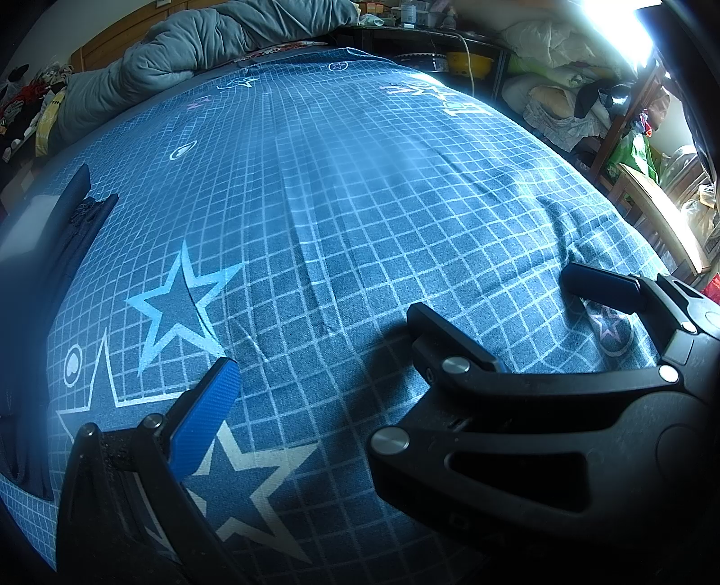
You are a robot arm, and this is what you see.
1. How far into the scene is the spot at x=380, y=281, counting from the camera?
14.0 centimetres
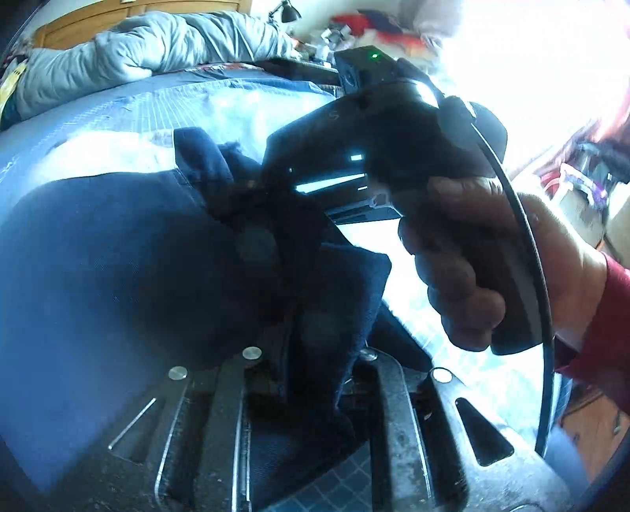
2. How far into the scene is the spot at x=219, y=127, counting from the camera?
30.3 centimetres
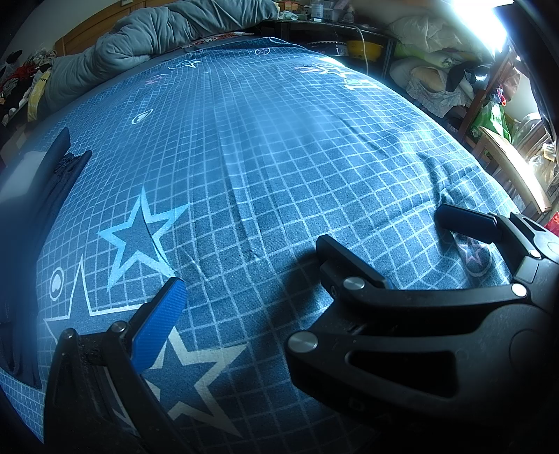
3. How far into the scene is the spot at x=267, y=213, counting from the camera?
14.3 centimetres
